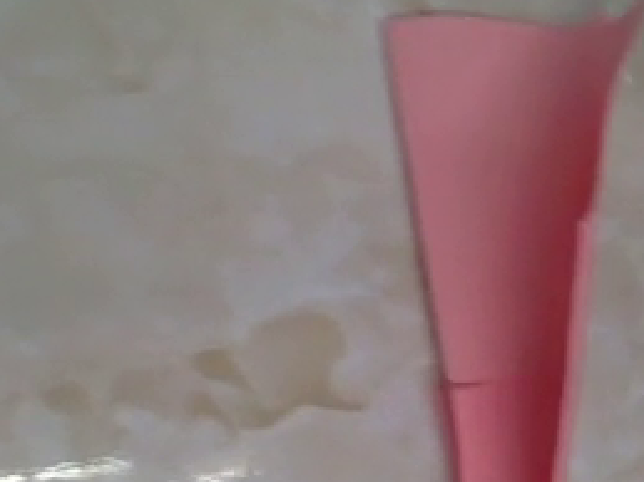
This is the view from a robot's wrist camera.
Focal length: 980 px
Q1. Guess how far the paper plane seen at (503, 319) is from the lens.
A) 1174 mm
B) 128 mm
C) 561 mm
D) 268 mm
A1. D) 268 mm

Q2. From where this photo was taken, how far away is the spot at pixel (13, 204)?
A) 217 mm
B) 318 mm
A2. A) 217 mm

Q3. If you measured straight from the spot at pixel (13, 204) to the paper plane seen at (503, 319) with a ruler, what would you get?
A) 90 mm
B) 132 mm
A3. B) 132 mm

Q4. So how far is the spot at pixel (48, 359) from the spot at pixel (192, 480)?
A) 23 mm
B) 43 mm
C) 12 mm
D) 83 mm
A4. B) 43 mm

